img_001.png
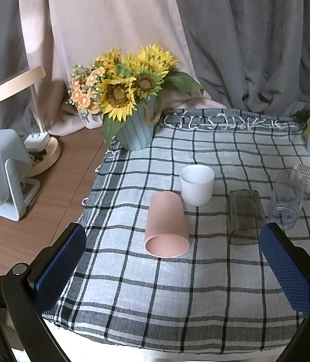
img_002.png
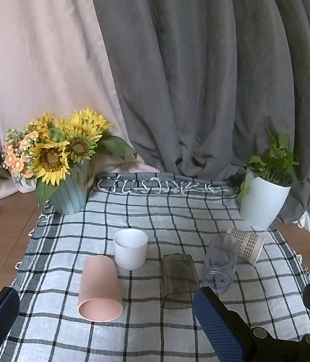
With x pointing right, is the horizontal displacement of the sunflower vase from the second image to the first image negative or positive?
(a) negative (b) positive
(b)
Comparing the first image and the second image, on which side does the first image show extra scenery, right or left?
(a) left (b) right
(a)
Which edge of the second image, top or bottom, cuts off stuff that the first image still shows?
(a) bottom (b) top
(a)
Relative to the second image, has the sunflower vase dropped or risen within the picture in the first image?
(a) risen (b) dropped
(a)
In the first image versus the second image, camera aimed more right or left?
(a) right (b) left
(b)
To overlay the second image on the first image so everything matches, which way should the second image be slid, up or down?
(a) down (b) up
(b)
